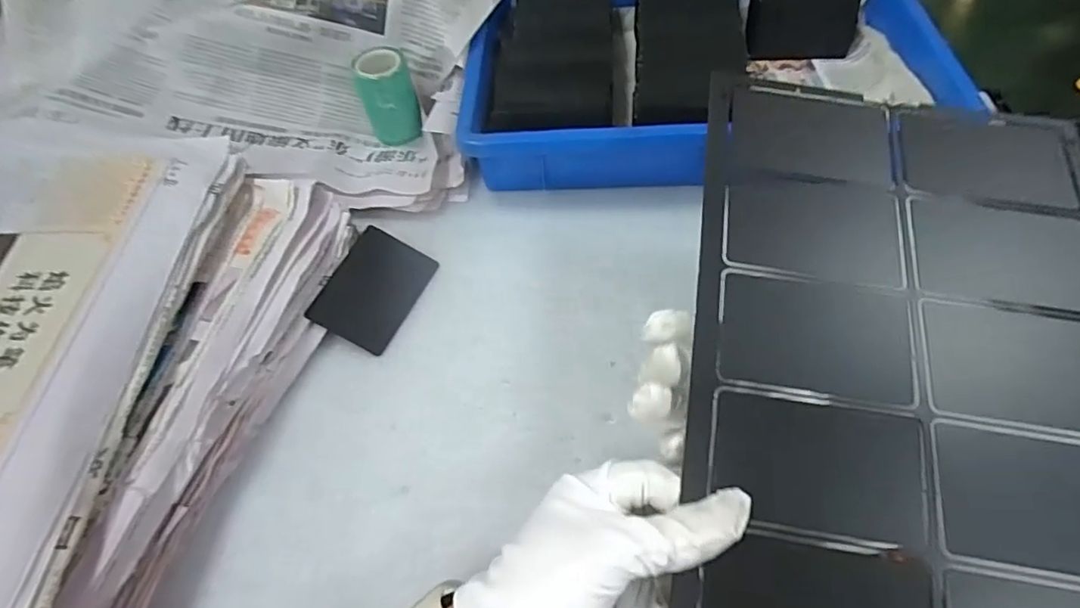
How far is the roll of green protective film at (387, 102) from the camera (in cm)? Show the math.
Edge pixels: (372, 47), (402, 144)
Real size ≈ 8.2 cm
Size in the image = √((402 − 372)² + (144 − 47)²) = 102 px
Focal length ≈ 560 px
Depth = focal length × real size ÷ size in the image = 560 × 8.2 ÷ 102 = 45.0 cm
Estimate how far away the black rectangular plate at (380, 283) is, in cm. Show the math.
Edge pixels: (403, 242), (341, 337)
Real size ≈ 8.0 cm
Size in the image = √((403 − 341)² + (337 − 242)²) = 113 px
Depth = focal length × real size ÷ size in the image = 560 × 8.0 ÷ 113 = 39.6 cm
